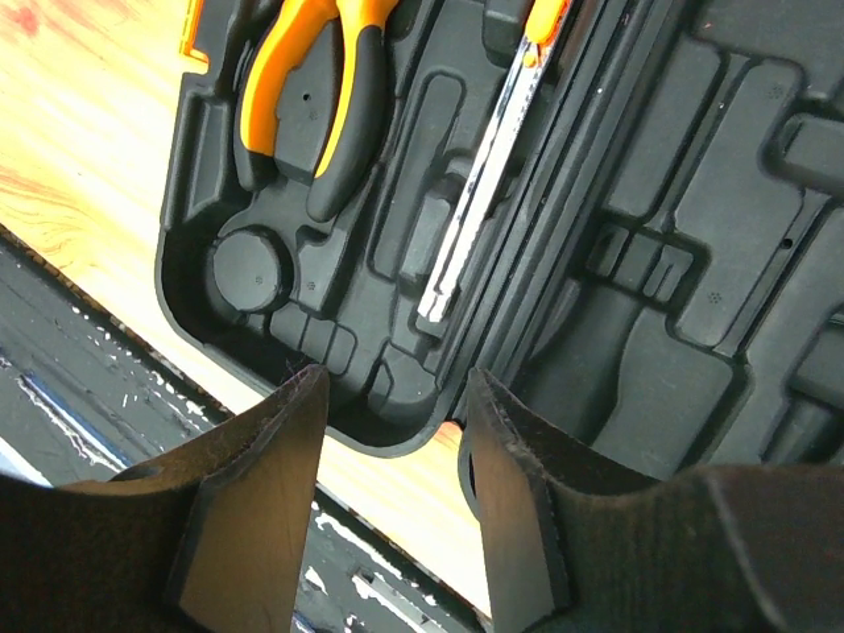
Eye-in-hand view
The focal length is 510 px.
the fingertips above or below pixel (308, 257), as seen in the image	below
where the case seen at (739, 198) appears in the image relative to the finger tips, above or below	above
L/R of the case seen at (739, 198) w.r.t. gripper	right
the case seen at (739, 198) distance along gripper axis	4 centimetres
